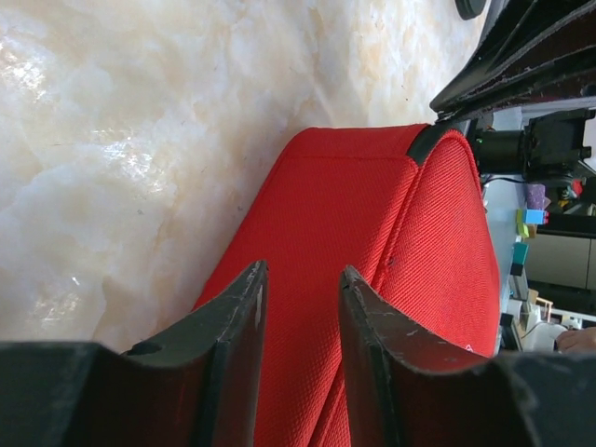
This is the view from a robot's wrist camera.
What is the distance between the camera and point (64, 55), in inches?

Around 5.7 inches

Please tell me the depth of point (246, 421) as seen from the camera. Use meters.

Around 0.093 meters

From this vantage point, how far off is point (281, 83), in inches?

Around 9.6 inches

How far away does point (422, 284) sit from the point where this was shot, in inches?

Around 7.6 inches

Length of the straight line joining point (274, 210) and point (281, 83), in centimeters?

Around 8.4 centimeters

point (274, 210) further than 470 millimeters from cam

No

